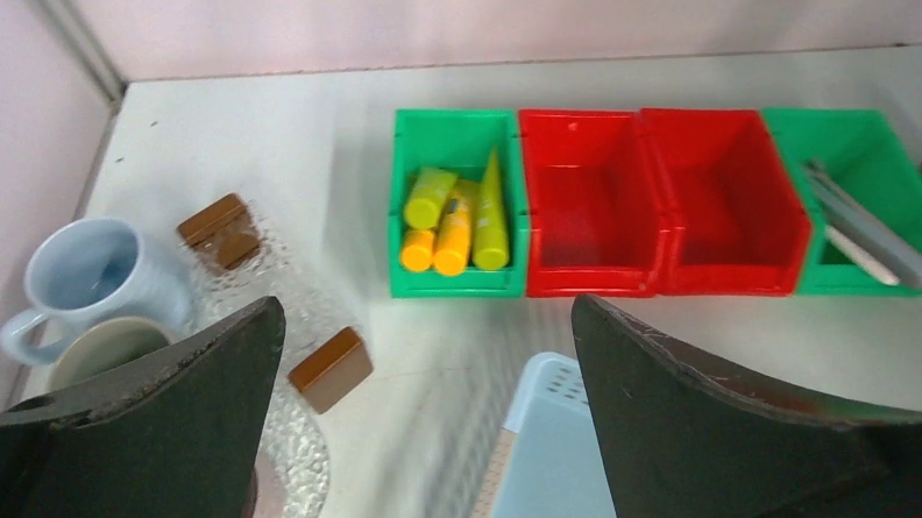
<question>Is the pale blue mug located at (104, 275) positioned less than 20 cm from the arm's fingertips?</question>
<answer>no</answer>
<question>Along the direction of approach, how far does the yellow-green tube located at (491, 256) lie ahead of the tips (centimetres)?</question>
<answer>18.8 cm</answer>
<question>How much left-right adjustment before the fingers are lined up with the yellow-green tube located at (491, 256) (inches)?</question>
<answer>right 2.1 in</answer>
